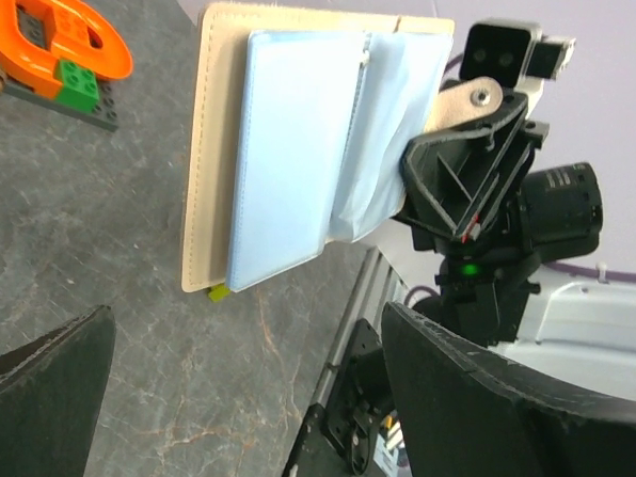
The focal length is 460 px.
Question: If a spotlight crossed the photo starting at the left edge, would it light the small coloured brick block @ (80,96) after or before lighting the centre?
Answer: before

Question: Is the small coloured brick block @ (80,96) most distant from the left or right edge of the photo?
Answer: right

